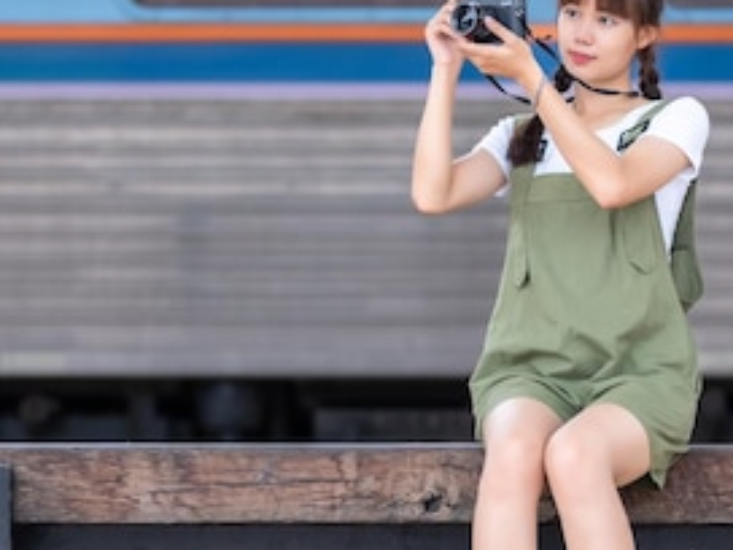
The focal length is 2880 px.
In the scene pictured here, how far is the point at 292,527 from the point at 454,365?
2.27m

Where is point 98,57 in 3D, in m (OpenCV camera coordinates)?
(-0.75, -0.60, 8.00)

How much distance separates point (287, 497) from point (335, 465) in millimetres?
117

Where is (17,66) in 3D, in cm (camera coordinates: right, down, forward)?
(-97, -58, 802)

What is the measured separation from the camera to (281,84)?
799cm

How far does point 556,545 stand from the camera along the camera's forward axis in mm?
5682

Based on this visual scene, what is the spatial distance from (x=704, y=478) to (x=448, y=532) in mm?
532

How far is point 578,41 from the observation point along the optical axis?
5528 millimetres

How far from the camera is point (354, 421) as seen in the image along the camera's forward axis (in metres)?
8.40

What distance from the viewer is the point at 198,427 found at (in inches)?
332

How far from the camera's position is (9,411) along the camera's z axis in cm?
849

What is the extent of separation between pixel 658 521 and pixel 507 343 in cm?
46

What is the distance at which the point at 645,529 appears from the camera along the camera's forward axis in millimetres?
5691

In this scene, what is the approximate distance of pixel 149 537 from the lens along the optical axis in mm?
5804

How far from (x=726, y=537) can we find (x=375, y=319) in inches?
95.2

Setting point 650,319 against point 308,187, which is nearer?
point 650,319

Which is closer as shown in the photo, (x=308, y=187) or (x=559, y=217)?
(x=559, y=217)

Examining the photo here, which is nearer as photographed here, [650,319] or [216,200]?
[650,319]

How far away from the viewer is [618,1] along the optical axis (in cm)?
549

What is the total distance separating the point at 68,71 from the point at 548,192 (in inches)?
108

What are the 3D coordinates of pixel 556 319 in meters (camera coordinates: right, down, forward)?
(0.36, 0.09, 5.49)
